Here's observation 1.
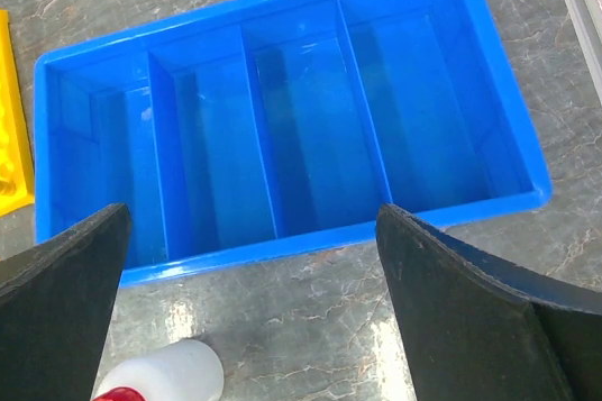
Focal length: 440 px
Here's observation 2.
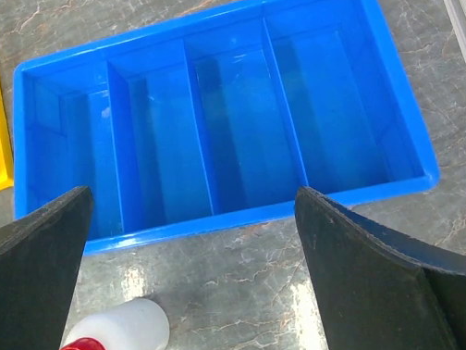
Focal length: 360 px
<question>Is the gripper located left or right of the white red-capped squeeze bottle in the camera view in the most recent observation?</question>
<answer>right</answer>
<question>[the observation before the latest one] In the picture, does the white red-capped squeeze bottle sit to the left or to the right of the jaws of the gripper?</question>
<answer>left</answer>
